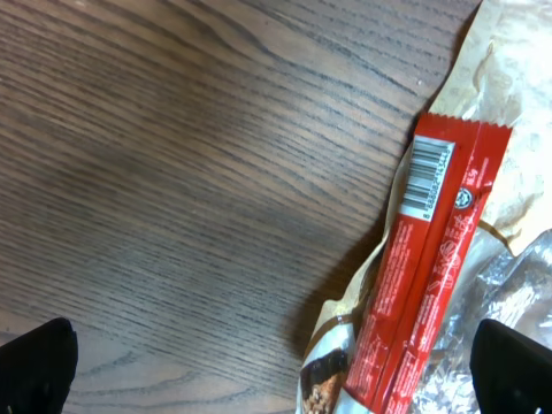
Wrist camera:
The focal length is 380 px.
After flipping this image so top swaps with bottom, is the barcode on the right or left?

right

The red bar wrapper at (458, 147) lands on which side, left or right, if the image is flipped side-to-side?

left

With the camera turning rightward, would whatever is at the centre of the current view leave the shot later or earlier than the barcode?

earlier

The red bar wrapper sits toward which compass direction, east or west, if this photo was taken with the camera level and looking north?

east

